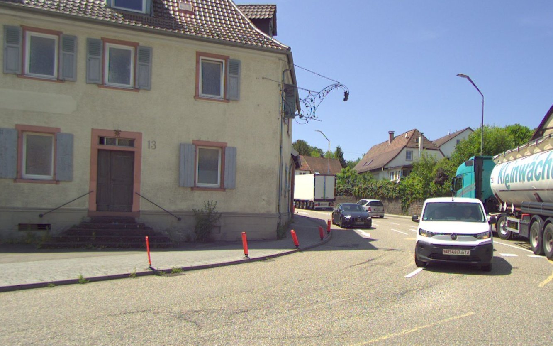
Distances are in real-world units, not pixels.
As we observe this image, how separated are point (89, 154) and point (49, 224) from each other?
2510 mm

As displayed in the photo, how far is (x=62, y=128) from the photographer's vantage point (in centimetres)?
1334

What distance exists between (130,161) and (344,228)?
40.1ft

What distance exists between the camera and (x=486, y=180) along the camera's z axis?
21.2m

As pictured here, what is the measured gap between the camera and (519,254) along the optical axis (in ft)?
42.3

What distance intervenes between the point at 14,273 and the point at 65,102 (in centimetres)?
728

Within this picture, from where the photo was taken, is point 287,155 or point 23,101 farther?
point 287,155

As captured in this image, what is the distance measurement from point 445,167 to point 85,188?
27.2 meters

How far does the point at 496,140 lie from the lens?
28.8 metres

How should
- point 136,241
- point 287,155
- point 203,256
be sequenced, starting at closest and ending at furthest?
point 203,256 → point 136,241 → point 287,155

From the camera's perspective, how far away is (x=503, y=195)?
1861cm

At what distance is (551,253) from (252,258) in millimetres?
8675

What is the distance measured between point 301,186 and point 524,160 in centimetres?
3440

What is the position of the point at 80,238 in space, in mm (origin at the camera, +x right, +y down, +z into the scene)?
(-5941, 1893, 12129)

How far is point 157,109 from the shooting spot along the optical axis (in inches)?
568

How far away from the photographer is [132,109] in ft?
46.4

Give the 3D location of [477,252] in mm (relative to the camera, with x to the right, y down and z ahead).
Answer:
(4724, 1803, 9587)

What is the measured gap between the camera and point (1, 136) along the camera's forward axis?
41.5ft

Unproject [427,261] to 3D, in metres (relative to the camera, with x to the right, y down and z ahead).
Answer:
(4.13, 2.33, 11.12)

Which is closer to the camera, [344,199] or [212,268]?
[212,268]

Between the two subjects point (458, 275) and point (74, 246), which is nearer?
point (458, 275)

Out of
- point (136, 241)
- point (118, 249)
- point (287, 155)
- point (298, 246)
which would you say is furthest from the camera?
point (287, 155)

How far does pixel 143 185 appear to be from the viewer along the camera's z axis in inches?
556
